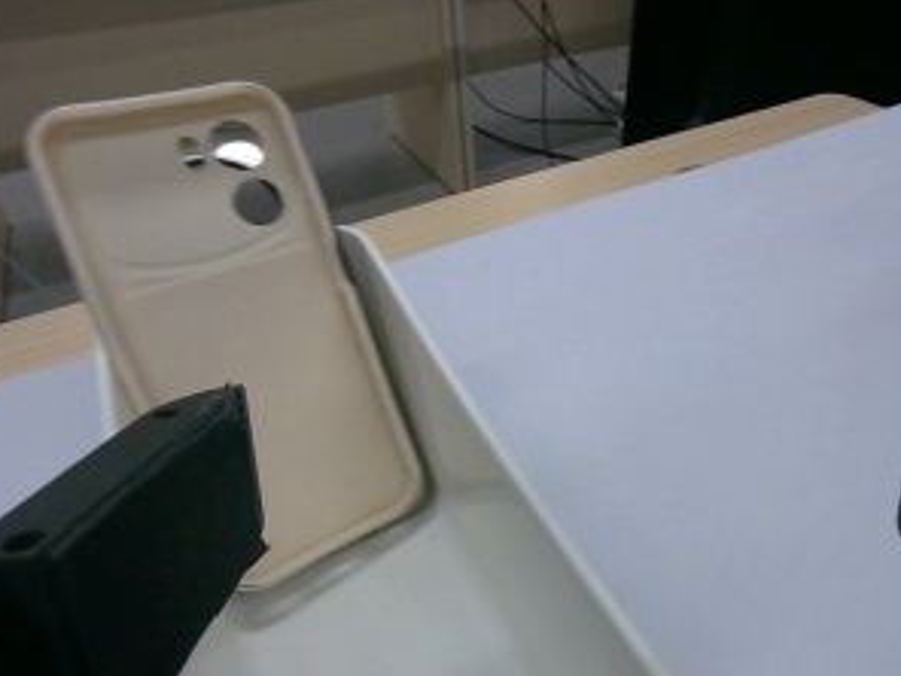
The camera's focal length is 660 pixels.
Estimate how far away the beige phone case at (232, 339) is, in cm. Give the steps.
Actual span ≈ 17.5 cm
Endpoints: (145, 99), (314, 562)
Apparent span = √((314 − 145)² + (562 − 99)²) = 493 px
Depth = focal length × actual span / apparent span = 660 × 17.5 / 493 = 23.4 cm
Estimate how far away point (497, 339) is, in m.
0.354
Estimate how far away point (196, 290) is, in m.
0.238
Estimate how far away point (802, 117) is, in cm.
63.1
